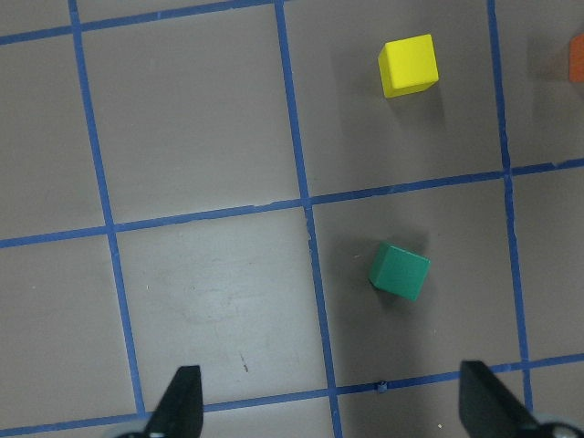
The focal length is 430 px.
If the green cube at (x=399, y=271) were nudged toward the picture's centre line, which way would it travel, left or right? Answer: left
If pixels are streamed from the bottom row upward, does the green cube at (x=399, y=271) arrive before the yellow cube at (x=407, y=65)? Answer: yes
